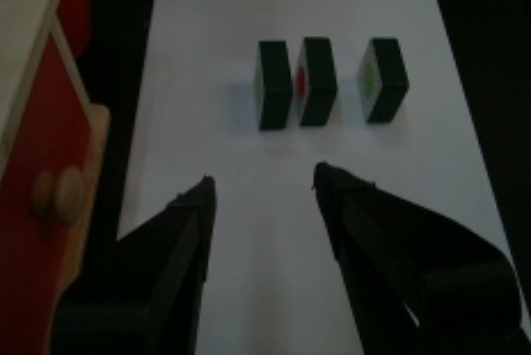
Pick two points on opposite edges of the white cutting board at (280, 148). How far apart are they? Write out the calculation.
Physical span ≈ 26.8 cm
Opposite edges: (127, 193), (463, 95)
Span in pixels = sqrt((463 - 127)^2 + (193 - 95)^2) = 350 px
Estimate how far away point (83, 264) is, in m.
0.215
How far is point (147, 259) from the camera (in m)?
0.085
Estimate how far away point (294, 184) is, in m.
0.246
